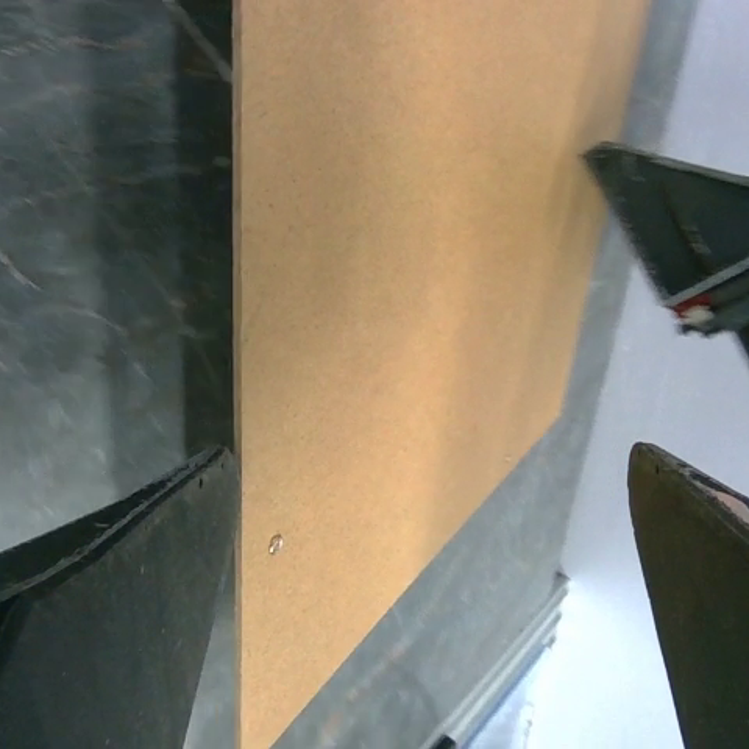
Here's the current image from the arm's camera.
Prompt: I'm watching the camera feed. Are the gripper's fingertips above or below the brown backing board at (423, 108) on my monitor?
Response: below

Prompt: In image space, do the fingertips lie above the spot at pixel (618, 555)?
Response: yes

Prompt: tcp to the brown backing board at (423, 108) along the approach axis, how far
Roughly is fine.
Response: 11cm

